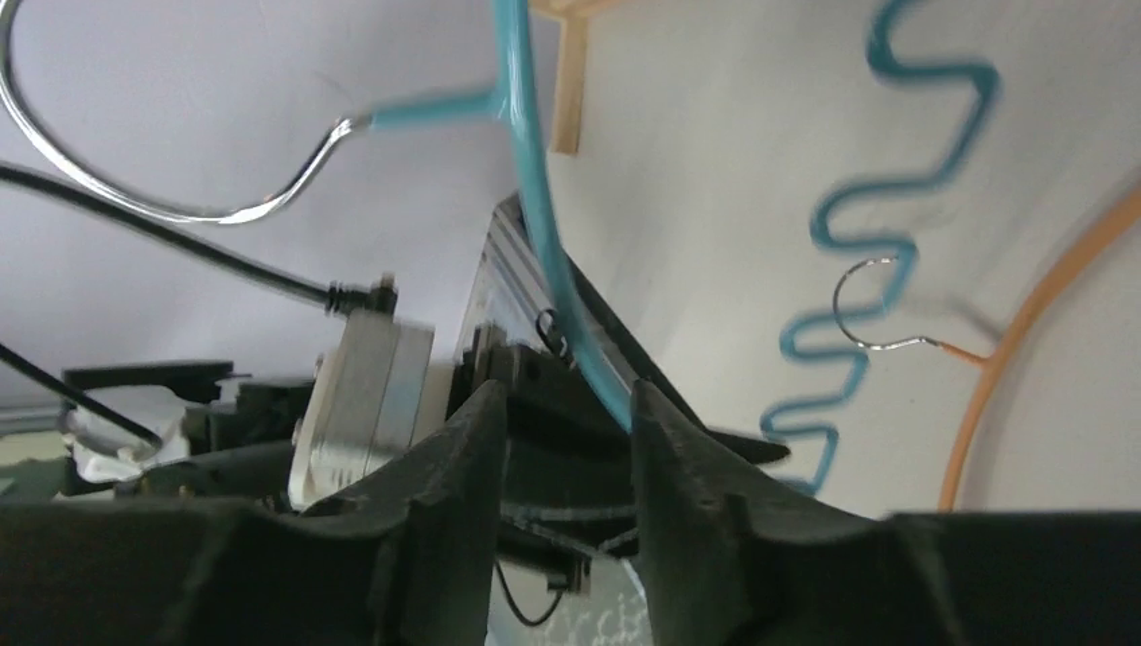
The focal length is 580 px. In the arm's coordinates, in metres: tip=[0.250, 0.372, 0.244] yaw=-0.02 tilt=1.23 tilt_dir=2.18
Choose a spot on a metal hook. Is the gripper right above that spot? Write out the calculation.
Metal hook: at (949, 349)
Going straight down, the gripper lands at: (994, 351)
Error right in the picture ≈ -0.021 m
Error up in the picture ≈ 0.001 m
Picture right, in the arm's axes = (cos(yaw), sin(yaw)) = (cos(-0.02), sin(-0.02)) = (1.000, -0.020)
Picture up, in the arm's axes = (-sin(yaw), cos(yaw)) = (0.020, 1.000)
Move = error right × picture right + error up × picture up = -0.021 × (1.000, -0.020) + 0.001 × (0.020, 1.000) = (-0.021, 0.001) m
New position = tip + move = (0.250, 0.372) + (-0.021, 0.001) = (0.229, 0.373) m
Length of the move = √((-0.021)² + 0.001²) = 0.021 m
Lined up (within 0.02 m)? 0.021 ≥ 0.02, so no
